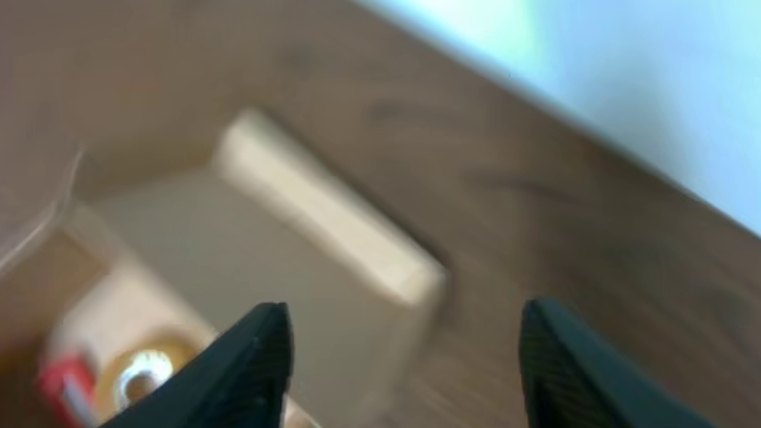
Query: One statement says the tape roll is right of the image centre; another says it is left. Which should be rejected, the first or the second?
Result: The first.
Query: On which side of the tape roll, left or right as the camera sees it, should a brace go so it doesn't tip when the gripper pulls it sideways?
Result: Right.
